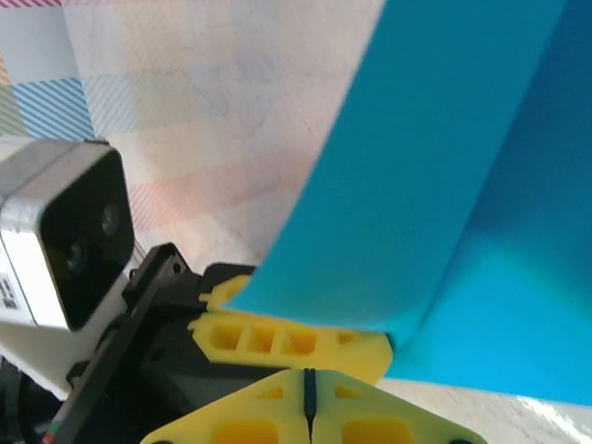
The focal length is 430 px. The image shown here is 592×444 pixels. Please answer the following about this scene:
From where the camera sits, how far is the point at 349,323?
0.124m

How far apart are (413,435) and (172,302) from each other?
4.25 inches

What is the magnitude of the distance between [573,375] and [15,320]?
0.143 meters

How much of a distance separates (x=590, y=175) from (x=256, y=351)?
0.334ft

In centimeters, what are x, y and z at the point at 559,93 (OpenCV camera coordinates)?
(5.2, -2.5, 8.4)

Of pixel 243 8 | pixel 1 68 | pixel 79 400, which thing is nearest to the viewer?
pixel 79 400

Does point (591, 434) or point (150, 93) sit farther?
point (150, 93)

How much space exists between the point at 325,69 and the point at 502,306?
92 mm

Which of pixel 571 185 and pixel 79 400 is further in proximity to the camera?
pixel 79 400

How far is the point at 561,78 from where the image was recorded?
8.3cm

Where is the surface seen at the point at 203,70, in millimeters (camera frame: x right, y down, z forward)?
(-49, -79, 229)

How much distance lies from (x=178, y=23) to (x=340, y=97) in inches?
5.52

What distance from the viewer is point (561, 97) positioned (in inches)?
3.31

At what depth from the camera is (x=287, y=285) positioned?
10.6cm

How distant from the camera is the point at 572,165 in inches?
3.38

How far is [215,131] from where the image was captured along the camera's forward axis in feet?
0.786

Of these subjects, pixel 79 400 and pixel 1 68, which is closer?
pixel 79 400

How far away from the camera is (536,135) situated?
0.090m

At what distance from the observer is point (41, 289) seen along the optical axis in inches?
4.35

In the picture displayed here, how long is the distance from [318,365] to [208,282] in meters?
0.053

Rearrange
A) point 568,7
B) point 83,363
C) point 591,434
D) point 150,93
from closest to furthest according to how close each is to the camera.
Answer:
1. point 568,7
2. point 591,434
3. point 83,363
4. point 150,93

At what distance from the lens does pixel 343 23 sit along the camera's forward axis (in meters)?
0.132

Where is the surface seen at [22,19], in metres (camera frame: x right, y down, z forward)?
(-0.339, -0.252, 0.544)
